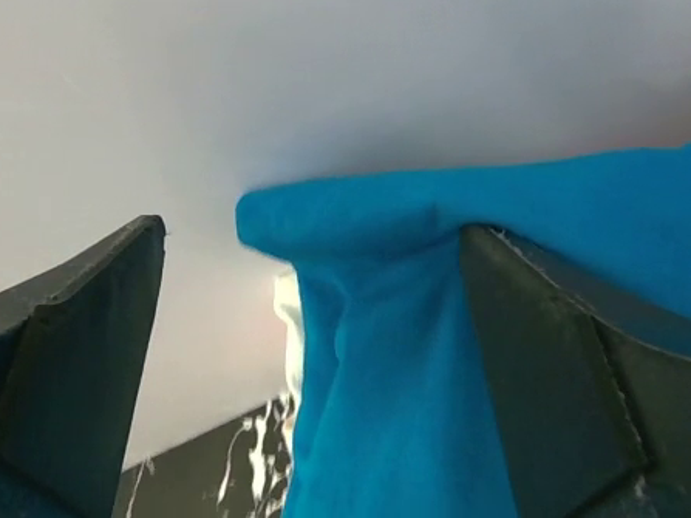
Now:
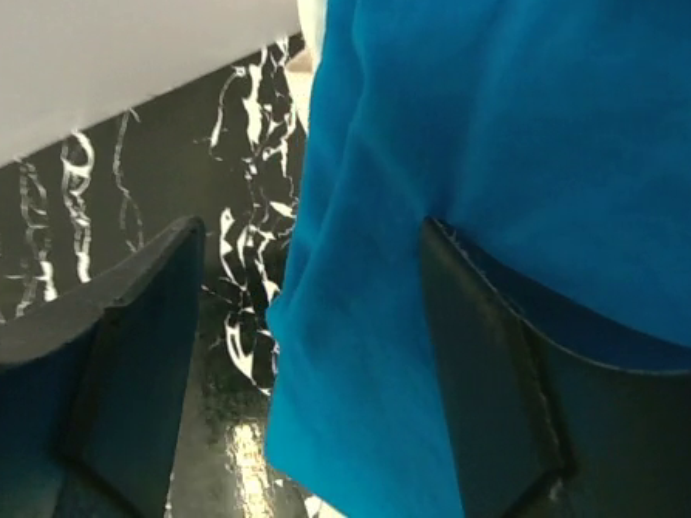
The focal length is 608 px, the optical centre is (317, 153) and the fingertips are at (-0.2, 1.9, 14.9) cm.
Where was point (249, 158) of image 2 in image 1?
[253, 513]
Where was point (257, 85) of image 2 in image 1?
[262, 438]
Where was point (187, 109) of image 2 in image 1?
[199, 462]
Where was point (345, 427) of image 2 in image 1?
out of view
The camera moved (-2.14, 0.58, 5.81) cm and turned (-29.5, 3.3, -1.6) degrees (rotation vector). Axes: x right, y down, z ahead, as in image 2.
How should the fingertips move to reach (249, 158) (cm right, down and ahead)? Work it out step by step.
In image 1: (253, 513)
Lens distortion: small
With the camera's turn undone = (253, 513) rotated by (29.5, -3.3, 1.6) degrees = (223, 164)
Shift in x = 223 - 249 = -26 px
Pixels from centre = 223 - 317 = -94 px
Depth = (focal length * move right - pixels from centre * move ahead) / shift = (608 * (-2.14) - (-94) * 5.81) / (-26) = (-1301.12 - (-546.14)) / (-26) = -754.98 / (-26) = 29.0 cm
Right of the camera = (x - centre x) * depth / focal length = (249 - 317) * 29.0 / 608 = -3.2 cm
Down from the camera = (y - centre y) * depth / focal length = (158 - 153) * 29.0 / 608 = 0.2 cm
From the fingertips = (right, down, depth) - fingertips = (-3.2, 0.2, 29.0) - (-0.2, 1.9, 14.9) = (-3.0, -1.7, 14.1) cm
If I closed now, would that point be between the fingertips? no
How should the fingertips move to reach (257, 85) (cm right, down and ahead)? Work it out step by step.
In image 1: (262, 438)
Lens distortion: small
With the camera's turn undone = (262, 438) rotated by (29.5, -3.3, 1.6) degrees = (229, 105)
Shift in x = 229 - 257 = -28 px
Pixels from centre = 229 - 317 = -88 px
Depth = (focal length * move right - pixels from centre * move ahead) / shift = (608 * (-2.14) - (-88) * 5.81) / (-28) = (-1301.12 - (-511.28)) / (-28) = -789.84 / (-28) = 28.2 cm
Right of the camera = (x - centre x) * depth / focal length = (257 - 317) * 28.2 / 608 = -2.8 cm
Down from the camera = (y - centre y) * depth / focal length = (85 - 153) * 28.2 / 608 = -3.2 cm
From the fingertips = (right, down, depth) - fingertips = (-2.8, -3.2, 28.2) - (-0.2, 1.9, 14.9) = (-2.6, -5.1, 13.3) cm
If I closed now, would that point be between the fingertips? no
